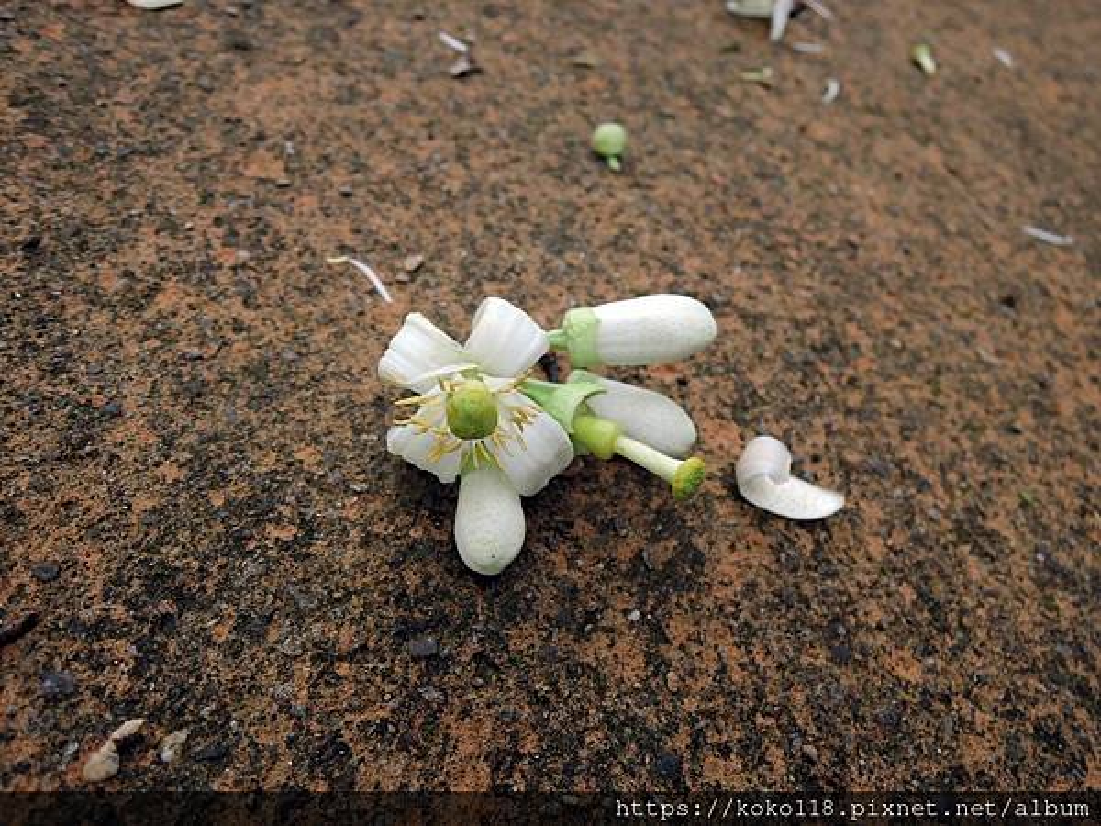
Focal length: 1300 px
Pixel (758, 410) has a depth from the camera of 251mm.
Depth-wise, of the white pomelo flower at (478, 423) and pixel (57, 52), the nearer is the white pomelo flower at (478, 423).
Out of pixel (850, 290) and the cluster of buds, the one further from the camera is pixel (850, 290).
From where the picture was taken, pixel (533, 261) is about 265mm away.
